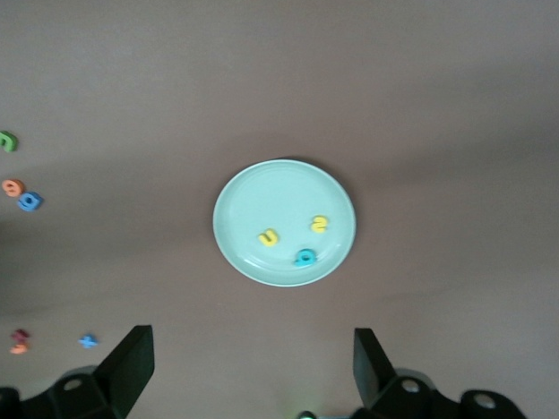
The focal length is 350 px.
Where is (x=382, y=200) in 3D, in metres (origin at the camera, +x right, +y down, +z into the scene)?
(0.143, -0.012, 0.484)

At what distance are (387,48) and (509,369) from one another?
563mm

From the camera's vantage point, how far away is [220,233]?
503mm

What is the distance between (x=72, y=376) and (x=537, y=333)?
669 millimetres

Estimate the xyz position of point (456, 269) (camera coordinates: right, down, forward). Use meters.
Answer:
(0.266, 0.090, 0.518)

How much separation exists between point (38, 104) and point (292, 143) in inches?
13.71

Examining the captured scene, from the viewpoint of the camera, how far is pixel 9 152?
498 mm

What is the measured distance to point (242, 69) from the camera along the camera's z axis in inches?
16.91

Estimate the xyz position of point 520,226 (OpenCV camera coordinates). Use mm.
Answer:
(338, 23, 482)

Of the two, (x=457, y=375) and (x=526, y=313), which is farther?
(x=457, y=375)

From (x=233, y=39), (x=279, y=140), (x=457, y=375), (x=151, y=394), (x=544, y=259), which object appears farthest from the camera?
(x=151, y=394)

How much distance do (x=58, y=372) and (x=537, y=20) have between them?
3.103 ft

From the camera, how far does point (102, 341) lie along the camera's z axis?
0.634m

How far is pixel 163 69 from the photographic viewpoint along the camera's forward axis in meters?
0.436

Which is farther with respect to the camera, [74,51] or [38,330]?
[38,330]

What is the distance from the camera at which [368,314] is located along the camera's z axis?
1.847 ft

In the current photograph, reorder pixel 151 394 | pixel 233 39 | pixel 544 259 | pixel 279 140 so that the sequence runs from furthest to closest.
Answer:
1. pixel 151 394
2. pixel 544 259
3. pixel 279 140
4. pixel 233 39

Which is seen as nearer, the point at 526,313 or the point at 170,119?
the point at 170,119

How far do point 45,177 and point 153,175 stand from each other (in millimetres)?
168

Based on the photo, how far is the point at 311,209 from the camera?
19.45 inches

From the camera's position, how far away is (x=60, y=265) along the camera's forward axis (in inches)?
22.52

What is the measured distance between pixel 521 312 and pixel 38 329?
834 mm

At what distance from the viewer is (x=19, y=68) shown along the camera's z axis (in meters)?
0.450
